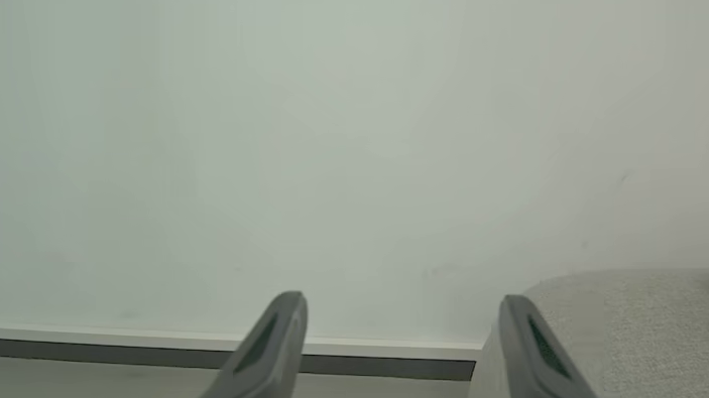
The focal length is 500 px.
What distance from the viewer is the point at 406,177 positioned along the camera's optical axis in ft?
2.097

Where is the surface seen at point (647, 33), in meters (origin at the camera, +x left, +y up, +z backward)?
(-0.322, 0.183, -0.535)

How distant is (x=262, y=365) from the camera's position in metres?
0.087

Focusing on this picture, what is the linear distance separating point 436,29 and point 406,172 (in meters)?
0.168

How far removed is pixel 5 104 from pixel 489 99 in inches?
24.20

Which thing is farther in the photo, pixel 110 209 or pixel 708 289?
pixel 110 209

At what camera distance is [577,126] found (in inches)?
22.88

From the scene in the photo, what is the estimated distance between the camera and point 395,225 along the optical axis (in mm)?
665

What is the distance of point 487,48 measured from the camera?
57.1 cm

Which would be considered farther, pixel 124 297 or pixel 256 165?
pixel 124 297

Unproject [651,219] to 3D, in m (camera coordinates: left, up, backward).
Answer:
(-0.385, -0.023, -0.602)

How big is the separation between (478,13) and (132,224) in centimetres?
53.5

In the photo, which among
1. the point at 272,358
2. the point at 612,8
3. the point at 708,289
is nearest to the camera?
the point at 272,358

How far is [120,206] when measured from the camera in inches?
28.34

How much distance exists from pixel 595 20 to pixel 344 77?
287 mm

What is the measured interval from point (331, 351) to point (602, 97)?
514 mm

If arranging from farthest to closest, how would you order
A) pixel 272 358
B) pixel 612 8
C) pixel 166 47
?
pixel 166 47, pixel 612 8, pixel 272 358

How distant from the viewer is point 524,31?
558 millimetres

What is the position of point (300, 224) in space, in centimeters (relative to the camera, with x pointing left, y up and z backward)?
(7.5, -3.6, -68.7)

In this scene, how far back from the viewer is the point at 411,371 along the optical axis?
0.747 meters

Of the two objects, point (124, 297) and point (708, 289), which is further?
point (124, 297)

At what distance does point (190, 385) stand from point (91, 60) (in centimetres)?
47.6

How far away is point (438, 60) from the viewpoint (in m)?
0.584
